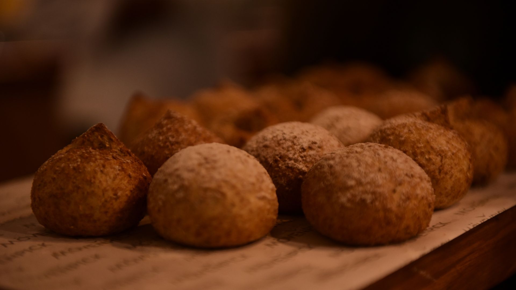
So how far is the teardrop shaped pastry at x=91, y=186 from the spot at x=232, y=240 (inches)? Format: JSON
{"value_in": 2.8}
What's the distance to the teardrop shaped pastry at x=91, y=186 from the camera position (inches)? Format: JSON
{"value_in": 14.3}
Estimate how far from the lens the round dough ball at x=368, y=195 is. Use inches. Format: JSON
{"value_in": 13.7}
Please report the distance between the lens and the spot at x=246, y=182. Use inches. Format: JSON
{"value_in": 13.9}
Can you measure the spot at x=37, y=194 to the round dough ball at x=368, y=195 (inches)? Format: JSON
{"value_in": 6.1}
